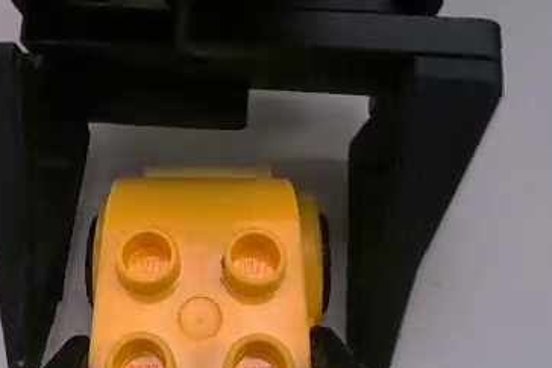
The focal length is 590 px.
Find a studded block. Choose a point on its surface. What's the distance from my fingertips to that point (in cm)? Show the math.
Where the fingertips would meet: pixel (199, 365), depth ≈ 9.5 cm
Studded block: pixel (200, 312), depth ≈ 8.7 cm
Ahead = object depth − fingertip depth = 8.7 − 9.5 = -0.8 cm
Right of the fingertips ≈ 0.0 cm
Down from the fingertips ≈ -1.1 cm
Total distance = √(ahead² + right² + down²) = √((-0.8)² + 0.0² + (-1.1)²) = 1.4 cm
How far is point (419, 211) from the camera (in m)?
0.12
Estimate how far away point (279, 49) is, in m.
0.13
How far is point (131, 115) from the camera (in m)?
0.17
